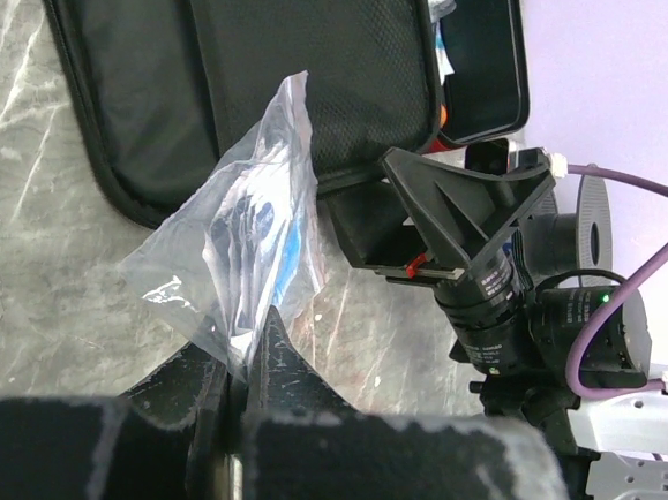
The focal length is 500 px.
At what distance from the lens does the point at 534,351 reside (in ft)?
1.258

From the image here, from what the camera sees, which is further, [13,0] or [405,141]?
[405,141]

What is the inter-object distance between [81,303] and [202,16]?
0.162m

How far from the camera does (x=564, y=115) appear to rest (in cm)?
82.6

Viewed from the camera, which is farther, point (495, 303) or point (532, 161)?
point (532, 161)

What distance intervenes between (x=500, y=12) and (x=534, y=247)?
11.26 inches

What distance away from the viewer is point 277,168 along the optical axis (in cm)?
15.9

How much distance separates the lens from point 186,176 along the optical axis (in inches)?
10.36

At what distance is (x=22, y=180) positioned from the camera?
0.213m

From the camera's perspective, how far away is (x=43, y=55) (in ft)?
0.729

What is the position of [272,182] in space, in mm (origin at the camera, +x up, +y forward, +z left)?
(21, 155, 19)

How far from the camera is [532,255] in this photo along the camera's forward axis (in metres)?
0.660

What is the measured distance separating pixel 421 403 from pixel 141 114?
40.4cm

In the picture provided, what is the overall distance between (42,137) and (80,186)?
0.093 ft

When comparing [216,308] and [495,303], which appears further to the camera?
[495,303]

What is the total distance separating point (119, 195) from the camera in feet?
0.808

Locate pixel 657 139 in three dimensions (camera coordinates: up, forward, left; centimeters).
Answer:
(15.4, 75.3, -44.6)

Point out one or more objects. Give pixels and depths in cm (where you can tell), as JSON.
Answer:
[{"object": "black lid", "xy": [291, 67]}, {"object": "bag", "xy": [257, 234], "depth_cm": 13.9}]
